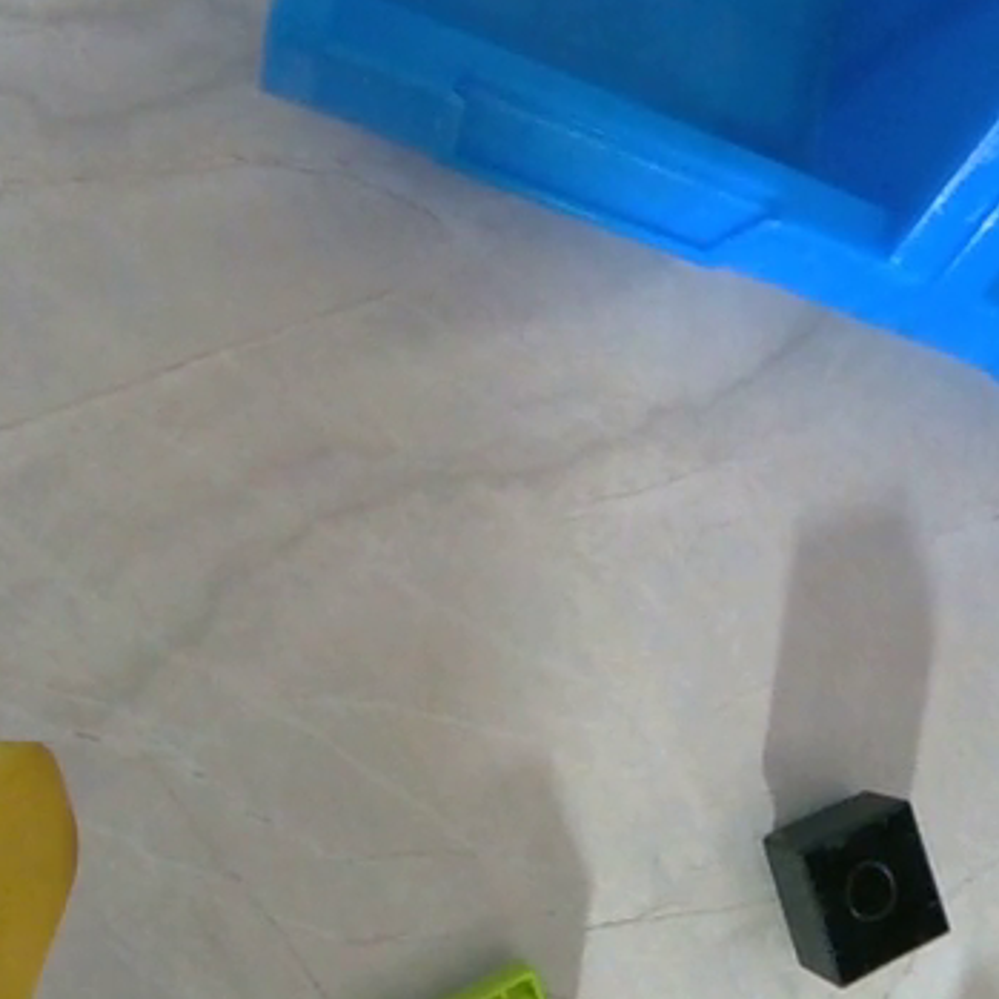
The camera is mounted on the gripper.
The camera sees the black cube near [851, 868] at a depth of 0.255 metres.
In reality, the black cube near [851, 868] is 0.035 metres wide.
